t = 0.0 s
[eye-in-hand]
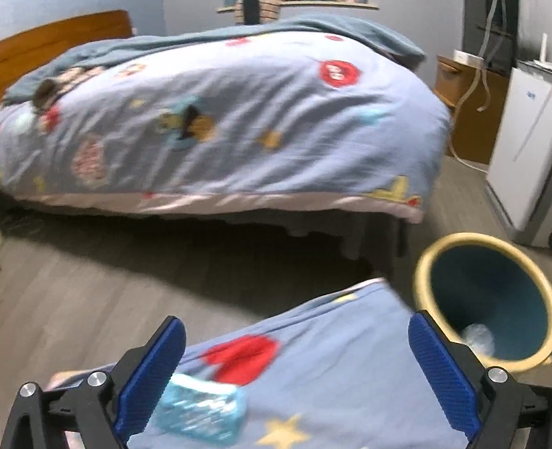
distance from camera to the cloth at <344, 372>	29.0 centimetres
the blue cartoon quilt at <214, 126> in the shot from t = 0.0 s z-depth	53.3 centimetres
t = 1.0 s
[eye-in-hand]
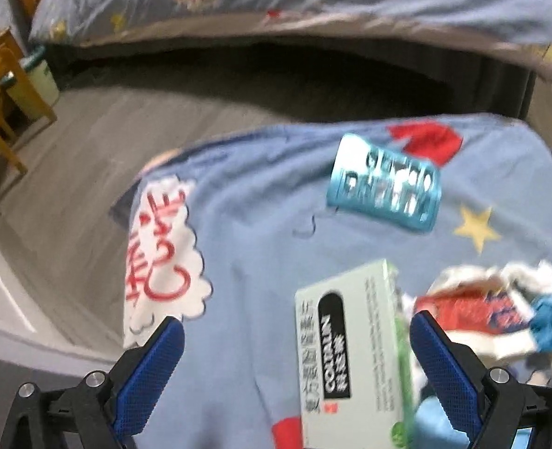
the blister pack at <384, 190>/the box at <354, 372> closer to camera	the box
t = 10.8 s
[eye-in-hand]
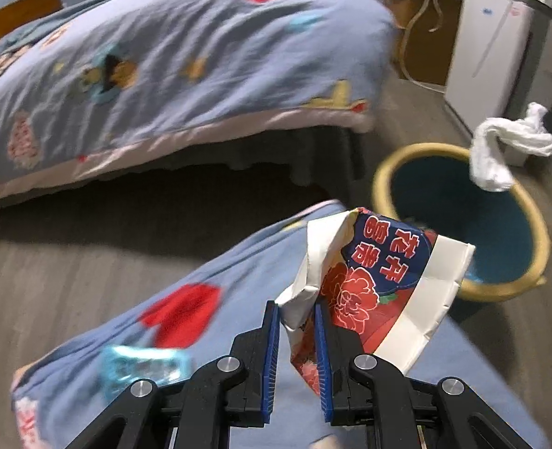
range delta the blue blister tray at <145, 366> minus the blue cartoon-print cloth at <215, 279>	-6.5 centimetres
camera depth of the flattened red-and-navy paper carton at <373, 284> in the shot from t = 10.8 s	11.8 centimetres
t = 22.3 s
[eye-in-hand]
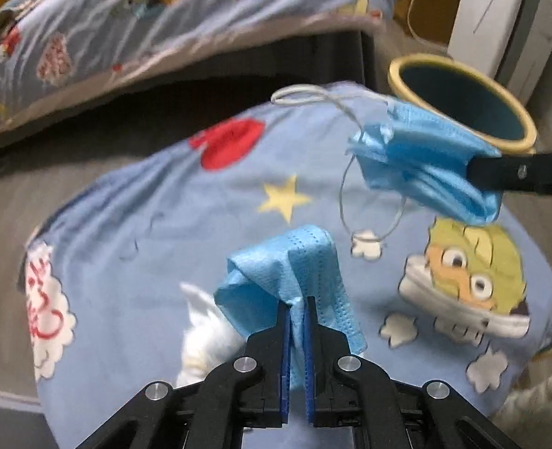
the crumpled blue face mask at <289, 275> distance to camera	10.7 centimetres
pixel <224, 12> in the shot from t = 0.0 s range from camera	241.3 centimetres
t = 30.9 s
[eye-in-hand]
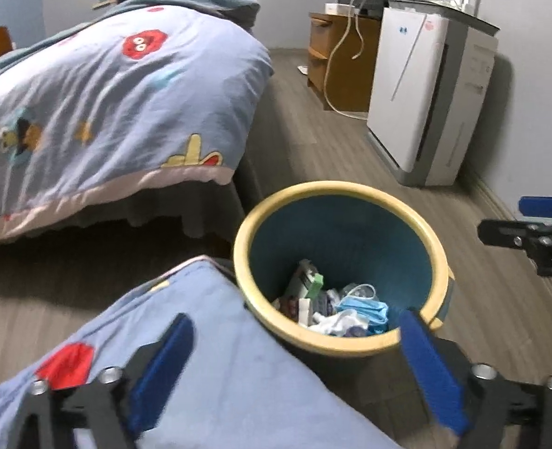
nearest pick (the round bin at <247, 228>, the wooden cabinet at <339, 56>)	the round bin
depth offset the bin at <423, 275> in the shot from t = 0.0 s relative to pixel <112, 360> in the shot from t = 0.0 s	-18.0 centimetres
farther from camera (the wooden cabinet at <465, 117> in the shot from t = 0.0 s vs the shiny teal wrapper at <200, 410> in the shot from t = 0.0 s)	the wooden cabinet
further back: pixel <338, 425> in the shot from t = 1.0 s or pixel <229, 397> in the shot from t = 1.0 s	pixel <229, 397> in the shot from t = 1.0 s
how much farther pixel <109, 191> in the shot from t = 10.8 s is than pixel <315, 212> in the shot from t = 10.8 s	42.4 centimetres
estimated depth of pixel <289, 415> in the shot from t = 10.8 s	21.0 centimetres
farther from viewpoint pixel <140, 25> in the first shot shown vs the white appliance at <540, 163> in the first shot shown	pixel <140, 25> in the first shot shown
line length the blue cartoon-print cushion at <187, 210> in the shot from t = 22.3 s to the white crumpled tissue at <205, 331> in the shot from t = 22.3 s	13.8 centimetres
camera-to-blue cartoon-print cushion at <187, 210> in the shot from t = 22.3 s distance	27.4 centimetres
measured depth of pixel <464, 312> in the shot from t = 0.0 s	47.2 centimetres
